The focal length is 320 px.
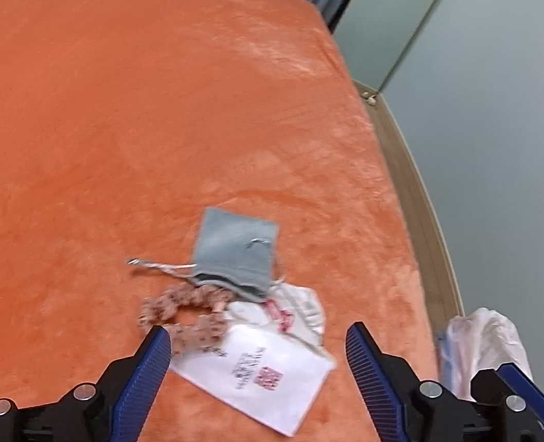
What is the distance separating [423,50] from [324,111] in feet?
5.21

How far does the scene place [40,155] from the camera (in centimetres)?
26.4

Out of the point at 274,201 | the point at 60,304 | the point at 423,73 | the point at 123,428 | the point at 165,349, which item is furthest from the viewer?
the point at 423,73

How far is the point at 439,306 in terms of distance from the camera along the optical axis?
3.733ft

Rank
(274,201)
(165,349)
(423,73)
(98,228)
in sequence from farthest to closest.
(423,73) > (274,201) > (98,228) > (165,349)

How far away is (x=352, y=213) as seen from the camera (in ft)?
1.32

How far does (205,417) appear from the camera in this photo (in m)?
0.20

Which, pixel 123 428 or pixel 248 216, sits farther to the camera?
pixel 248 216

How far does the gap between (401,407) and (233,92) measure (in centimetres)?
46.8

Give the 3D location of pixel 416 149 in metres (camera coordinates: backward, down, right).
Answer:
(-1.559, -0.395, 0.785)

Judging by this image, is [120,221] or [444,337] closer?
[120,221]

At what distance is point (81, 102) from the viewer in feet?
1.07

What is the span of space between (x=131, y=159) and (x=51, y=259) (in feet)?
0.46

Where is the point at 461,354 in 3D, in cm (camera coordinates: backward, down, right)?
(-32.5, 16.5, 24.6)

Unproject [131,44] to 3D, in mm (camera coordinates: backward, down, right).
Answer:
(-438, -304, -232)

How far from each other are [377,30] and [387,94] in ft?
1.43

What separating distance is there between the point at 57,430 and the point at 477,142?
1.55 metres

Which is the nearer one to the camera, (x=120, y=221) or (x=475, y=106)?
(x=120, y=221)

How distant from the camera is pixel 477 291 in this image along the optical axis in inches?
41.20

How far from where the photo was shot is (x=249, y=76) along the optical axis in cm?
50.3

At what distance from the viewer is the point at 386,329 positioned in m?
0.32

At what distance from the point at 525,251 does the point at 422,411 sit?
120.5cm

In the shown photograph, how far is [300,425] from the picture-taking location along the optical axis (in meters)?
0.23
